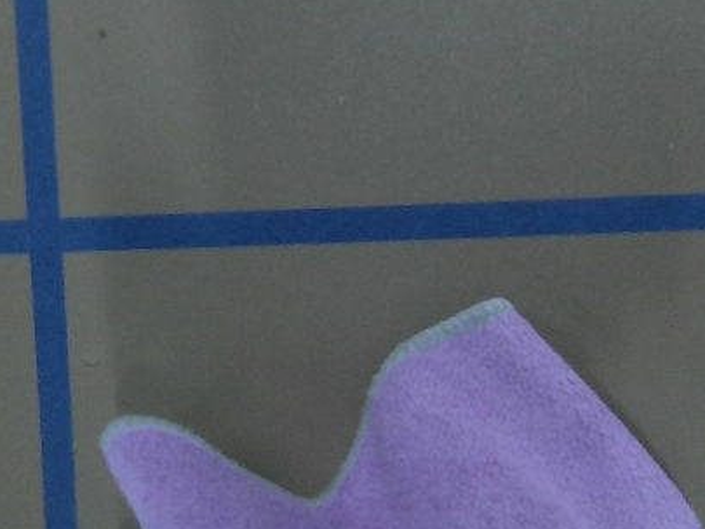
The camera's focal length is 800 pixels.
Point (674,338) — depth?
0.218 meters
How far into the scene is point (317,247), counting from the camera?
0.231 meters
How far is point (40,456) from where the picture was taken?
0.245 meters
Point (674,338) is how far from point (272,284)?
0.114 meters
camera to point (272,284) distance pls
0.233 meters
